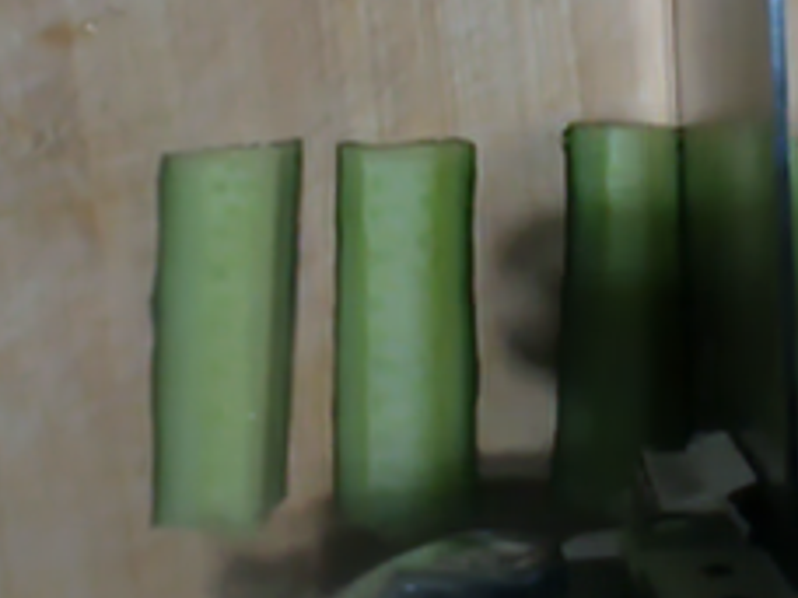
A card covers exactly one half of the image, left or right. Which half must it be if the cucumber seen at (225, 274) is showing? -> right
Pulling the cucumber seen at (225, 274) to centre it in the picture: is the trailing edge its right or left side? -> left
